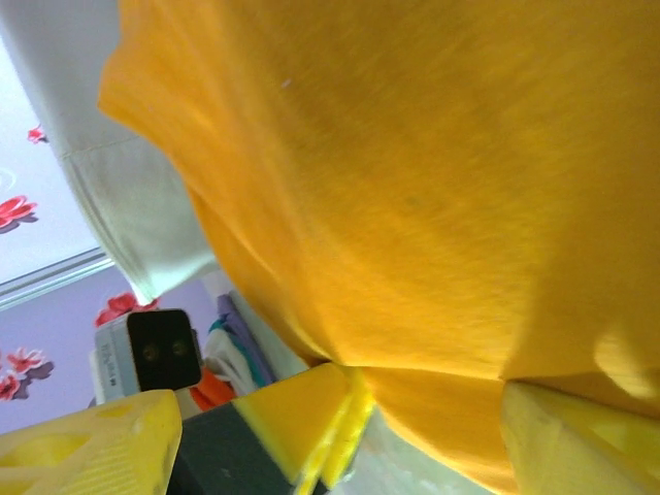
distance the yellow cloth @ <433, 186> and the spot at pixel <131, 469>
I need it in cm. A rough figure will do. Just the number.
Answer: 8
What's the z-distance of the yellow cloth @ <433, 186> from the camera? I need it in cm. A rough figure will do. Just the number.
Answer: 8
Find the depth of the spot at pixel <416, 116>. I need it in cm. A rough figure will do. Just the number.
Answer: 8
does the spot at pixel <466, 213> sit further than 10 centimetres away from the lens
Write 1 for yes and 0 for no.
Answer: 0
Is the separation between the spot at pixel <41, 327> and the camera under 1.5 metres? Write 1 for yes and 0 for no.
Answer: 1
